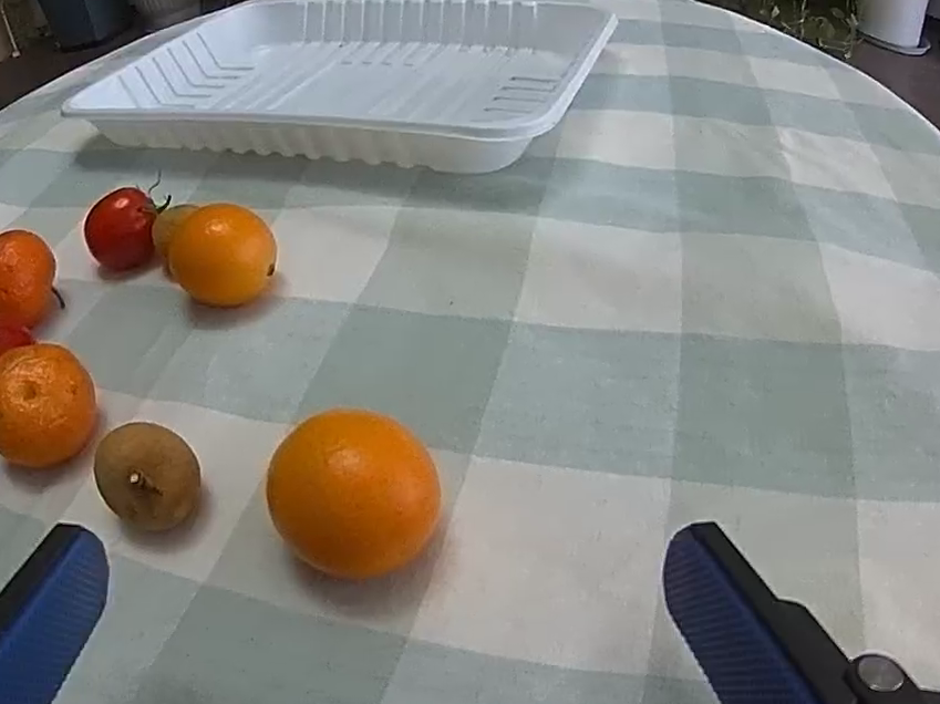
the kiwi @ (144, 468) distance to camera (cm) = 15.7
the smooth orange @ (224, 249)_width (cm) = 3.6
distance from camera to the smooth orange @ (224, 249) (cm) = 21.7
